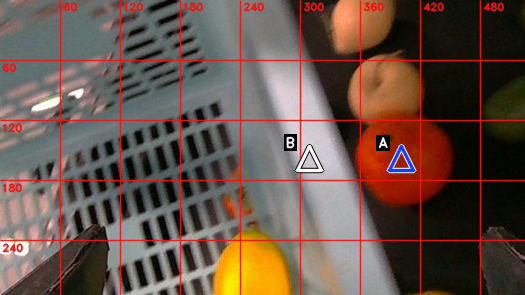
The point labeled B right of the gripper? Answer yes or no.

Yes.

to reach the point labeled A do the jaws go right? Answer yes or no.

Yes.

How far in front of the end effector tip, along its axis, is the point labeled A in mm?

313 mm.

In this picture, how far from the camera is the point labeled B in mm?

167 mm.

